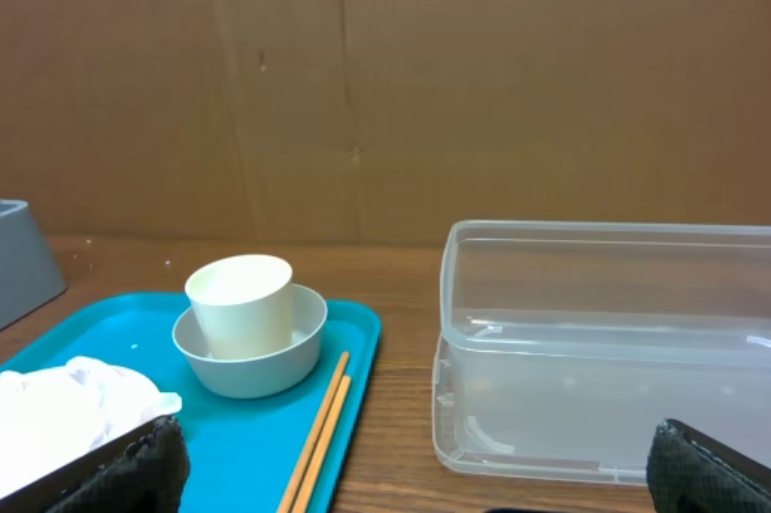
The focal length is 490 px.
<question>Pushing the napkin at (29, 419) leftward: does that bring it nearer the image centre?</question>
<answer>no</answer>
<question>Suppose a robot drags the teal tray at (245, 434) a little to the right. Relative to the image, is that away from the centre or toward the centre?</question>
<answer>toward the centre</answer>
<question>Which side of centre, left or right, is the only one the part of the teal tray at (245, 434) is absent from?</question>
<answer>right</answer>
